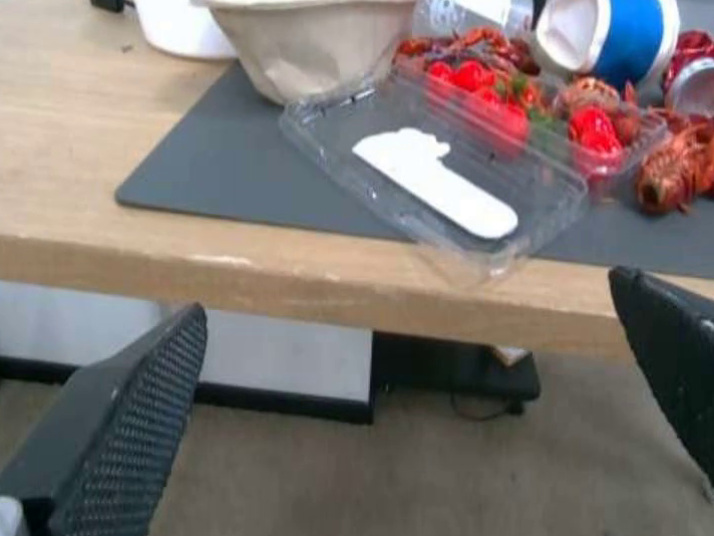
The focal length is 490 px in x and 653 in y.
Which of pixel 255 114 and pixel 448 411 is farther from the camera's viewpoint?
pixel 448 411

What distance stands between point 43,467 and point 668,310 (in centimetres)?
11.2

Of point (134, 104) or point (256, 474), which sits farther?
point (256, 474)

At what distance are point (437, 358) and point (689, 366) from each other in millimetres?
1133

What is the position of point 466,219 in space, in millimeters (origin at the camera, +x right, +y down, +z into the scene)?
(61, -20, 265)

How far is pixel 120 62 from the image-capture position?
0.445 meters

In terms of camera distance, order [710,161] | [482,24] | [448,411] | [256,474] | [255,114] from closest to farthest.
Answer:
[710,161]
[255,114]
[482,24]
[256,474]
[448,411]

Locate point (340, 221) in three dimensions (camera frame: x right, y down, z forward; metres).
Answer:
(-0.008, -0.018, 0.263)

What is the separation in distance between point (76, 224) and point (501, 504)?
0.970 metres

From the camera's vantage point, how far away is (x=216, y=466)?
1034mm

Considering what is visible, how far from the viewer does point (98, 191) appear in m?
0.273

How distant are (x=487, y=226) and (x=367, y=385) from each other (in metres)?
0.873

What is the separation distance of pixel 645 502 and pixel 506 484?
302mm

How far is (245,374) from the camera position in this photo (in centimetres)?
111.4

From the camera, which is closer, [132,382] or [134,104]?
[132,382]

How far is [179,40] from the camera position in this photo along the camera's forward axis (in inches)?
17.82

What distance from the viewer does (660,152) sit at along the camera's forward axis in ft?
0.972

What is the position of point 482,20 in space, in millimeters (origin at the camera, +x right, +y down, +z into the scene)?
(128, -186, 483)

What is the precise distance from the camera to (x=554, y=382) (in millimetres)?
1278

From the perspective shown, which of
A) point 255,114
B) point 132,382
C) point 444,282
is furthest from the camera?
point 255,114

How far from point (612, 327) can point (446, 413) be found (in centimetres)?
99.6

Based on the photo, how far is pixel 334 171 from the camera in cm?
29.4

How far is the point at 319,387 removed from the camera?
43.94 inches
